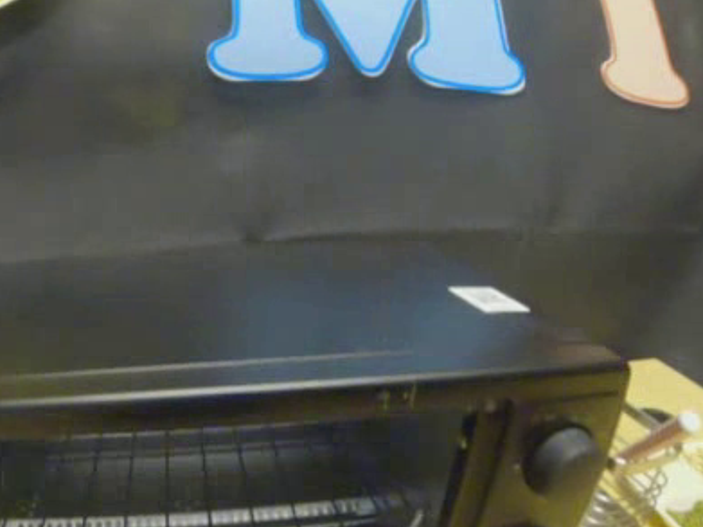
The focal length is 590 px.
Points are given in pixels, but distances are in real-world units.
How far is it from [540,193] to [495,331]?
1.412ft

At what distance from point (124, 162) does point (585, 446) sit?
17.87 inches

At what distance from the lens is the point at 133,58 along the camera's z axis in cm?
48.4

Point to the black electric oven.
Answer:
(225, 479)

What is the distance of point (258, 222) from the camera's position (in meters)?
0.553

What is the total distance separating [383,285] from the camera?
34.1 centimetres

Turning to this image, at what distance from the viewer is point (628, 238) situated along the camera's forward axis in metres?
0.703

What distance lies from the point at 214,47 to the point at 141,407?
443 mm

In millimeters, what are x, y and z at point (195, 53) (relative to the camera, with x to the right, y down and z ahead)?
(-131, -233, 503)

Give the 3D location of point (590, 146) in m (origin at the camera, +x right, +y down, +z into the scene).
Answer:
(0.301, -0.174, 0.662)

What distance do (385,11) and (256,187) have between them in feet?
0.858

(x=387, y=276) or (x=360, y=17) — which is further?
(x=360, y=17)

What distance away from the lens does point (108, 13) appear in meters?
0.467

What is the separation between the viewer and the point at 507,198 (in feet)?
2.087

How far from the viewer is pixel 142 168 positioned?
19.89 inches

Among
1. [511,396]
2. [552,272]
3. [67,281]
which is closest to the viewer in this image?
[511,396]

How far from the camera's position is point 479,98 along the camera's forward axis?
603mm
